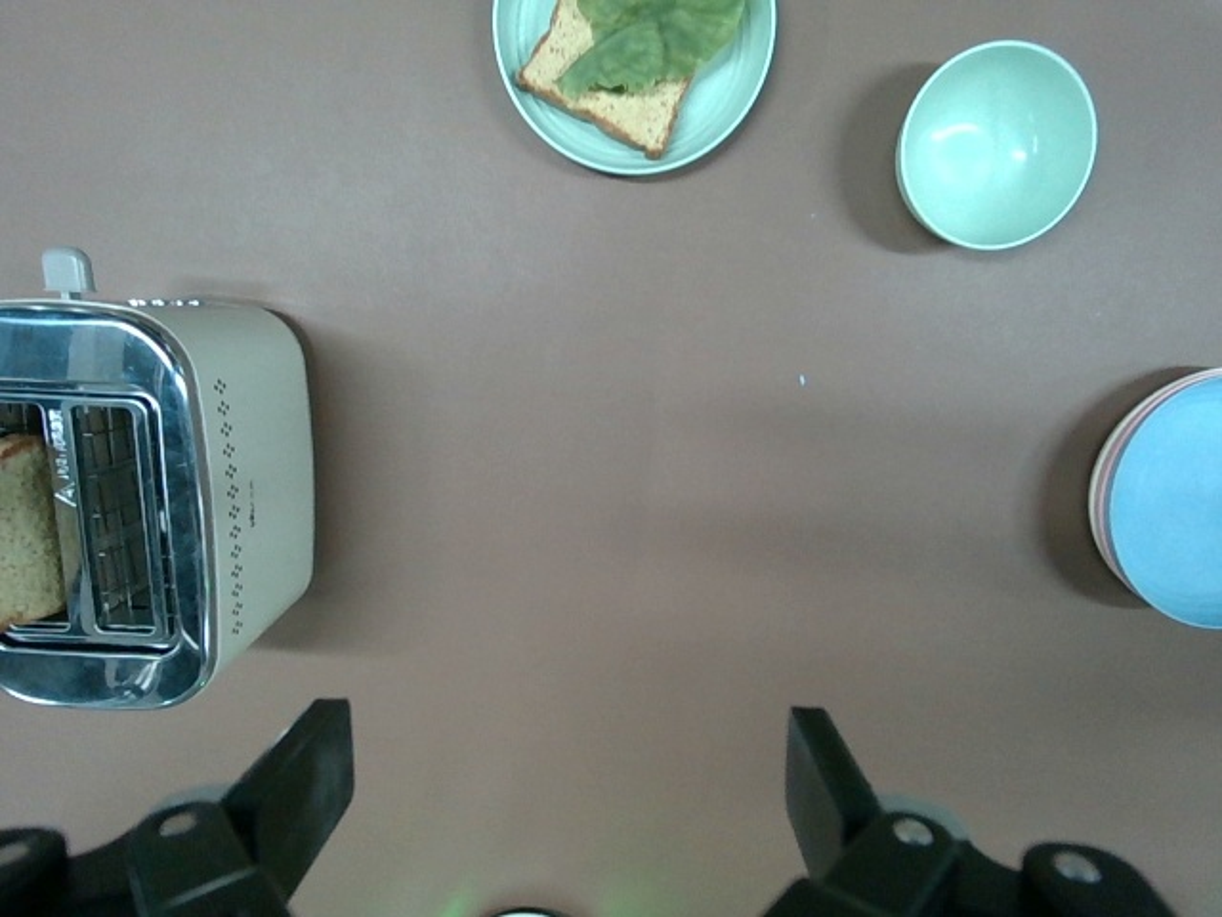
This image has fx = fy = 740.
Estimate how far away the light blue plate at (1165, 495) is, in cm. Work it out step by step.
Real size ~ 16.2 cm
Edges: (1164, 400), (1164, 612)
Apparent size = 612 - 400 = 212 px
Depth = focal length * real size / apparent size = 740 * 16.2 / 212 = 56.5 cm
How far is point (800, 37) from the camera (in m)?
0.537
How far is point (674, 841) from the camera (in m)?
0.676
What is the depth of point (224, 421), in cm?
45.2
